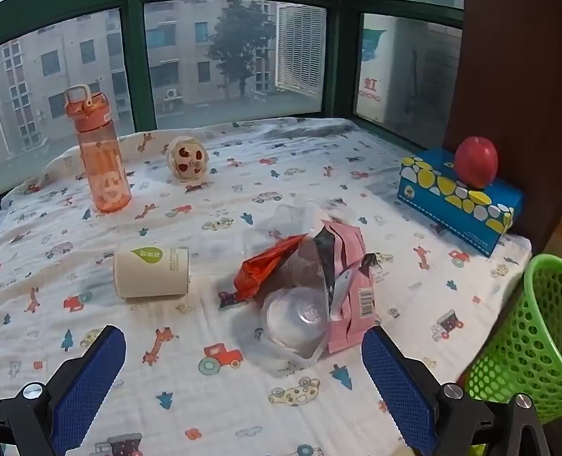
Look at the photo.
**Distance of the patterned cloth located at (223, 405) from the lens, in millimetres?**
228 mm.

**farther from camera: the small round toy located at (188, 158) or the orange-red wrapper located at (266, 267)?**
The small round toy.

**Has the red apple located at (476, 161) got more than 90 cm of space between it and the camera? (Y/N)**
N.

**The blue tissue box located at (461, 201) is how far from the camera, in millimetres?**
416 mm.

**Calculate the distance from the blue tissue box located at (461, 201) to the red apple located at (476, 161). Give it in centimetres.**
7.1 cm.

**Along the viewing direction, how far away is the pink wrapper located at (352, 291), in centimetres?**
27.5 cm.

